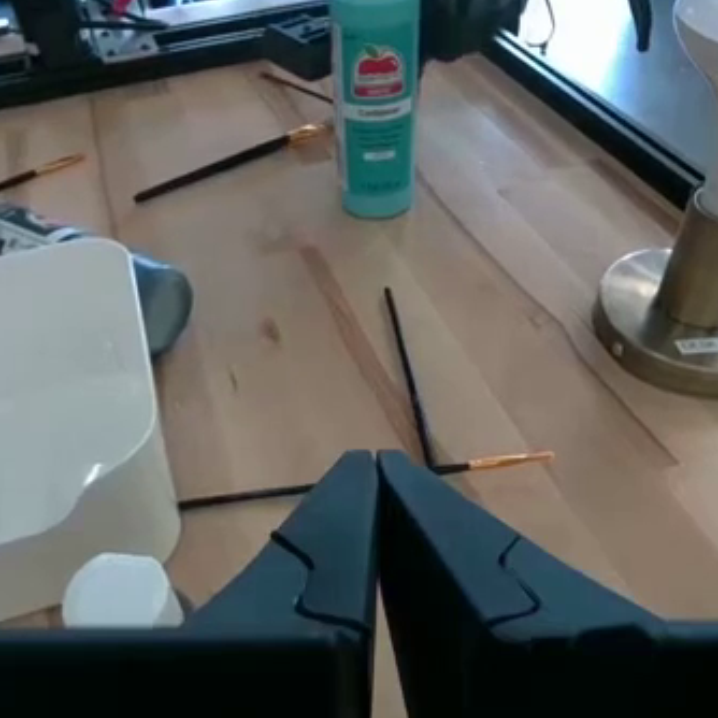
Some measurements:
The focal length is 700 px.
How far ahead of the fingertips, along the approach axis, is the teal bottle at pixel x=379, y=99? A rough figure will do. Answer: Estimated 13 inches.
Tell me if the tool tip is pointed at the teal bottle at pixel x=379, y=99 with no more than 1 inch of miss. Answer: No
